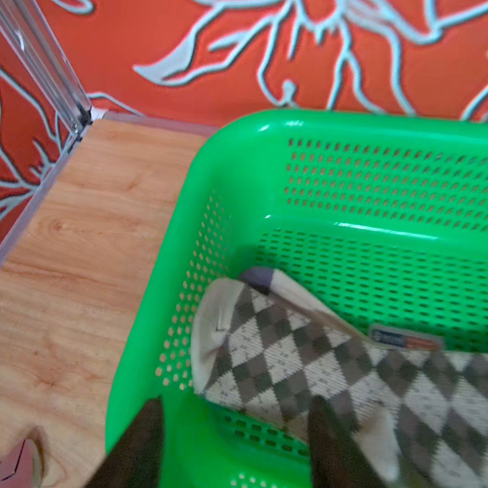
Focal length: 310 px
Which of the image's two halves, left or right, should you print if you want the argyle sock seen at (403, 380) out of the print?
Left
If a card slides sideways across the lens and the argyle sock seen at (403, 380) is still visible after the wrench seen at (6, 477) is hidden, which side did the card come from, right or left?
Left
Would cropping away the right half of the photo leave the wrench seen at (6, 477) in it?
Yes
